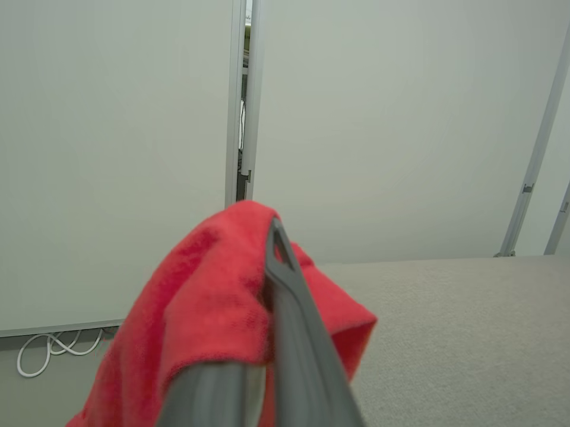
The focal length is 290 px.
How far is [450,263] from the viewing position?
2.094 feet

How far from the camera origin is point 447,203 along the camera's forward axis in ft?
3.435

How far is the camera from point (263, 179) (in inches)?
31.03

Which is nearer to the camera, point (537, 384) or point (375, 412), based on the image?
point (375, 412)

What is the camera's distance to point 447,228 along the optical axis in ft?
3.572

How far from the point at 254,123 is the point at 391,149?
1.411ft

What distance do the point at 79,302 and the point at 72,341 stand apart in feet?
0.495

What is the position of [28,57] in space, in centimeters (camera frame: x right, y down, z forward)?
(-52.4, -31.9, 53.2)

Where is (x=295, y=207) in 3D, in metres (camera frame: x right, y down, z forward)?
(0.027, -0.016, 0.849)

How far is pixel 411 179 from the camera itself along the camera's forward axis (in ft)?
3.143

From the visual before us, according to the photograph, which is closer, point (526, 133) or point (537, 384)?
point (537, 384)

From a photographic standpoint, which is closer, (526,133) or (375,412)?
(375,412)

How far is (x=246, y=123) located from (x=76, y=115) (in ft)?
1.251

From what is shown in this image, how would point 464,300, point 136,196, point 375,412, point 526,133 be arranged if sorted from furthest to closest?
1. point 526,133
2. point 136,196
3. point 464,300
4. point 375,412

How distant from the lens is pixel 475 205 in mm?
1099

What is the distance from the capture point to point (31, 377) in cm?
64.6

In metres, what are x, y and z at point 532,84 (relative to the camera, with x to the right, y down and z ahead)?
(0.840, -0.440, 1.006)

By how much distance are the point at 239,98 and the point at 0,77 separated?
49.9cm

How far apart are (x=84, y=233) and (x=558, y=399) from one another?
0.878 m

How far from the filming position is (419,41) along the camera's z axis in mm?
813

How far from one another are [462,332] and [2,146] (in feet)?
2.999

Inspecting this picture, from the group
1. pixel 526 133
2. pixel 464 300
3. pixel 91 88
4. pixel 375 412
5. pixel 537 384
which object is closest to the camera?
pixel 375 412

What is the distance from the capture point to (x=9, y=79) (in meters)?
0.531
